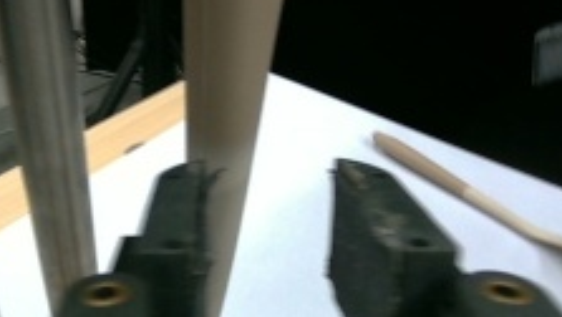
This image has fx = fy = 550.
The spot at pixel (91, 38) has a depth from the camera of 159.8 centimeters.
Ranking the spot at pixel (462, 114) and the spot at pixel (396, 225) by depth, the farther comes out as the spot at pixel (462, 114).
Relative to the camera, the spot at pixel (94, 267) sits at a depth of 17.4 centimeters.
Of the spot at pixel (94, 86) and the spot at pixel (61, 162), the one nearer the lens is the spot at pixel (61, 162).
